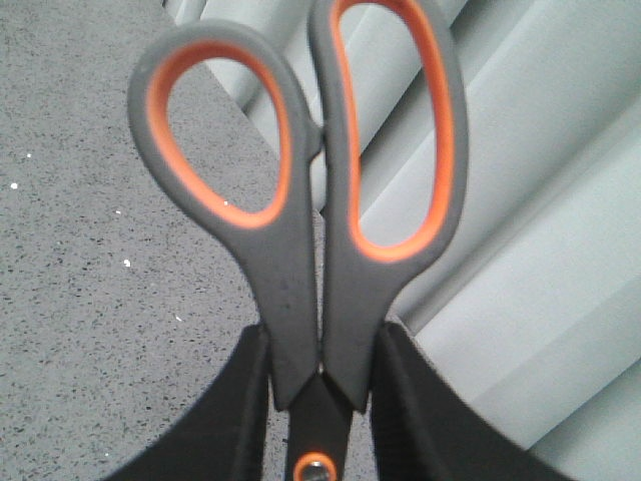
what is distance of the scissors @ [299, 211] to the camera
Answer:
Approximately 0.109 m.
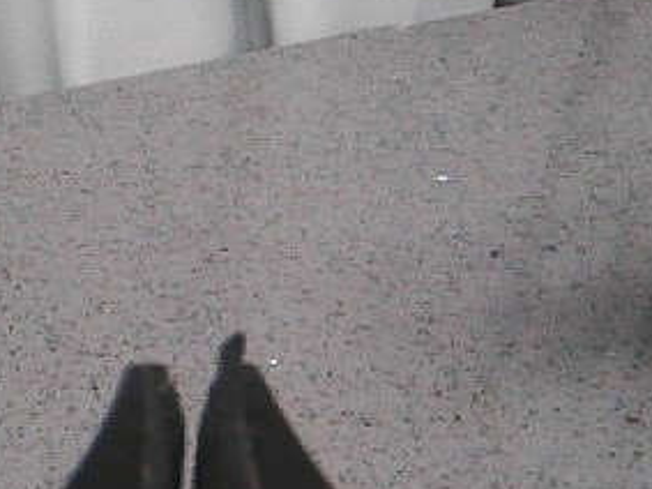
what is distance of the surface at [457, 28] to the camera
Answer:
Approximately 0.597 m.
